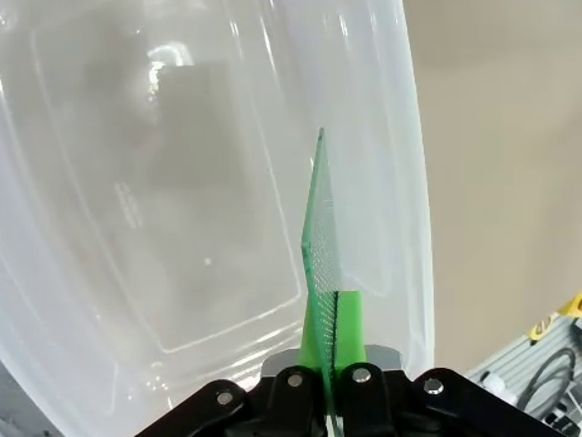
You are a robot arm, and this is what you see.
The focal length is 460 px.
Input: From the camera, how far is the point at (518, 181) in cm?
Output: 38.8
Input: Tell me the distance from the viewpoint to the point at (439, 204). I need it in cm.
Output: 36.1
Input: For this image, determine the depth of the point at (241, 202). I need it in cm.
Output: 29.6
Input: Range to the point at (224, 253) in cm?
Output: 30.7
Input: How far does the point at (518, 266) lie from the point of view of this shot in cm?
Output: 44.0
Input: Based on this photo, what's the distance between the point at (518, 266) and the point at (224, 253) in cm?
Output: 31.6
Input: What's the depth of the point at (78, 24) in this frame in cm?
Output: 21.7
